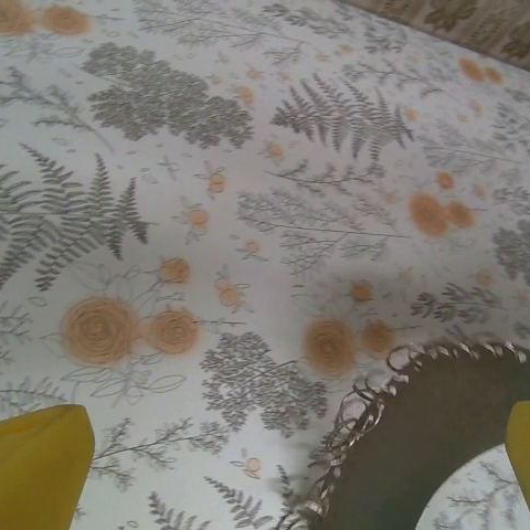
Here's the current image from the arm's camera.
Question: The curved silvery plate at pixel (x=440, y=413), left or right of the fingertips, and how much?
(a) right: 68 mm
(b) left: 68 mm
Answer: (a) right: 68 mm

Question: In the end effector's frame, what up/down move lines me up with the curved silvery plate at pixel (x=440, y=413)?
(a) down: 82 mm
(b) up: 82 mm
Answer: (a) down: 82 mm

